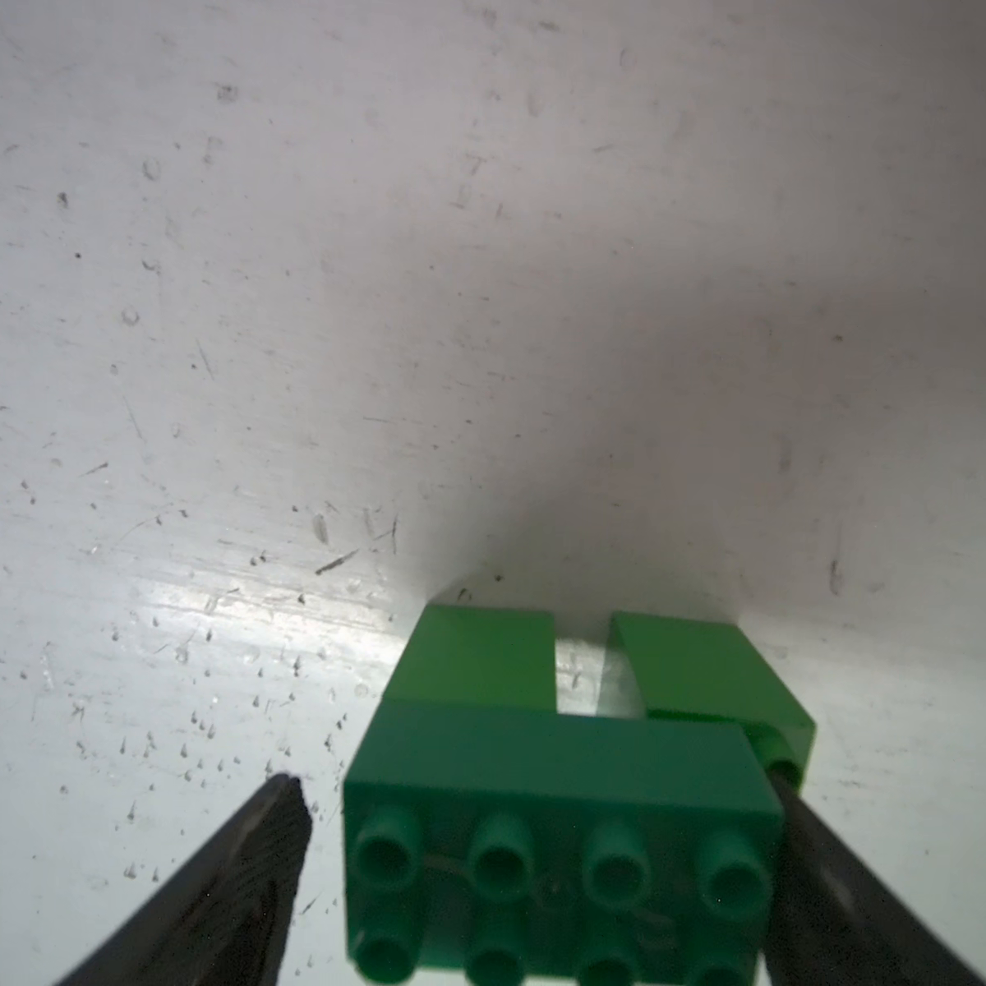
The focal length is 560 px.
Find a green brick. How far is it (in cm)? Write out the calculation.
Location: (554, 844)
Edge pixels: (344, 832), (772, 873)
Span in pixels = sqrt((772 - 344)**2 + (873 - 832)**2) = 430 px
Physical span ~ 5.7 cm
Depth = focal length * physical span / span in pixels = 560 * 5.7 / 430 = 7.4 cm
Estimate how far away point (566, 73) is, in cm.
11.2
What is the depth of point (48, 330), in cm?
11.9
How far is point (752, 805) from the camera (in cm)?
7.5
